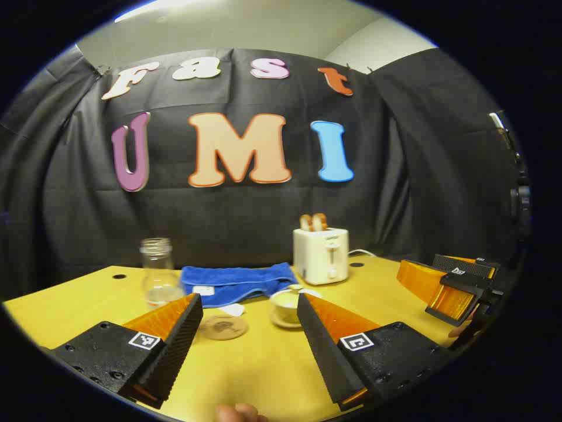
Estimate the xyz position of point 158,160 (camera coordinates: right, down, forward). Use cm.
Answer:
(-44.1, -21.5, 55.7)

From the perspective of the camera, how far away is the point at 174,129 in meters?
0.564

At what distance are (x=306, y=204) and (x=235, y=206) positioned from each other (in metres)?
0.269

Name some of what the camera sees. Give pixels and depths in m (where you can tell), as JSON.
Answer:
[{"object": "white toaster", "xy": [321, 254], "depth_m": 0.497}, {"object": "clear water bottle", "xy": [157, 272]}, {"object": "yellow table", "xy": [252, 364]}, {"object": "blue towel", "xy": [237, 281], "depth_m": 0.450}, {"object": "round brown coaster", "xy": [225, 326], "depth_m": 0.280}, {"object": "white lidded teacup", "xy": [287, 302], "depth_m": 0.295}]

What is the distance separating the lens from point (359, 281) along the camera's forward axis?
0.491 metres

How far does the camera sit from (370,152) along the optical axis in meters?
0.784

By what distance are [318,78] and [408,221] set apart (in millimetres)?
891

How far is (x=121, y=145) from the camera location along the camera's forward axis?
0.485 meters

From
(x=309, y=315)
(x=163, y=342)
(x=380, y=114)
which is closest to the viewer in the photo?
(x=163, y=342)

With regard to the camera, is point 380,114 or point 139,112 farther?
point 380,114

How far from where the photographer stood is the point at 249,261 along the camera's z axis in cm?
68.4

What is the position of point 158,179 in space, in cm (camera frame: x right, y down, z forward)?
(-43.9, -13.6, 56.4)

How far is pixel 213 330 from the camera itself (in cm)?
26.4

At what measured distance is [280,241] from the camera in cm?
70.6

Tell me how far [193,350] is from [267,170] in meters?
0.634

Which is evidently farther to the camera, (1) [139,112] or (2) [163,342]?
(1) [139,112]

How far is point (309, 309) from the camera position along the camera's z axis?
12.1 centimetres

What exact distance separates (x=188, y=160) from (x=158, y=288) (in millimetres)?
542
